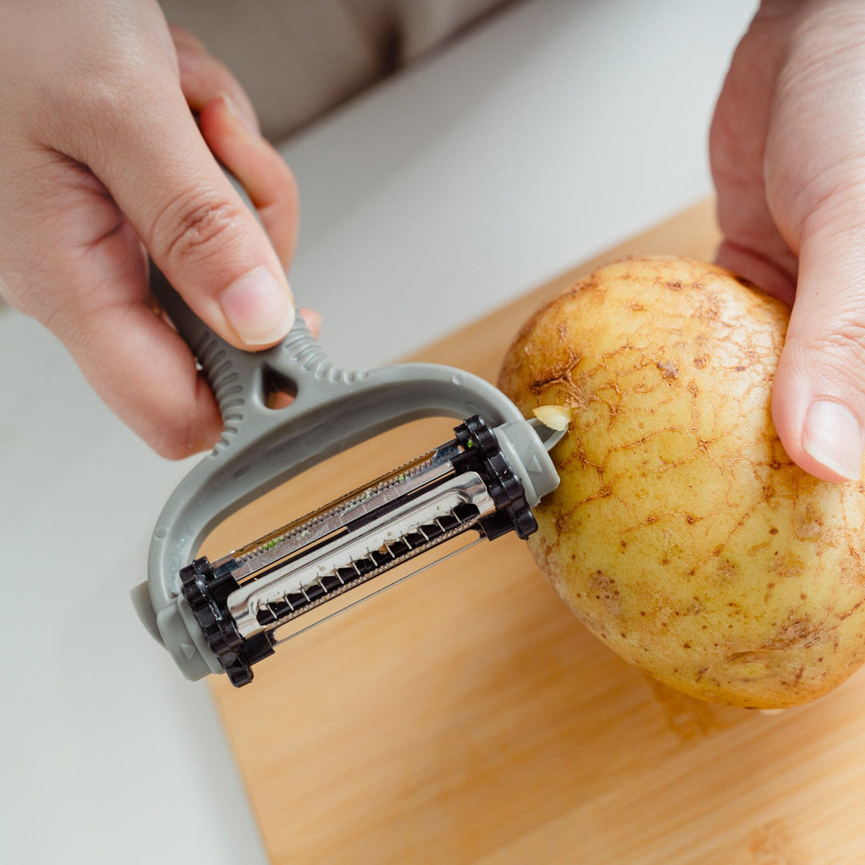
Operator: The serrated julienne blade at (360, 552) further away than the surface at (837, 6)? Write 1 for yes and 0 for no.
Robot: 0
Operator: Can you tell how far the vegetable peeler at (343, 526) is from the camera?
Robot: 24.6 cm
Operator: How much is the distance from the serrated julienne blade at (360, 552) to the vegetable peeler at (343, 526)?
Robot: 0.7 cm
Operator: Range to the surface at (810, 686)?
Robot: 26.3 cm
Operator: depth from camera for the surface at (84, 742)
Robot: 35.1 cm
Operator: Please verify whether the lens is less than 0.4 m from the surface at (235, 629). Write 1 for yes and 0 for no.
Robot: 1
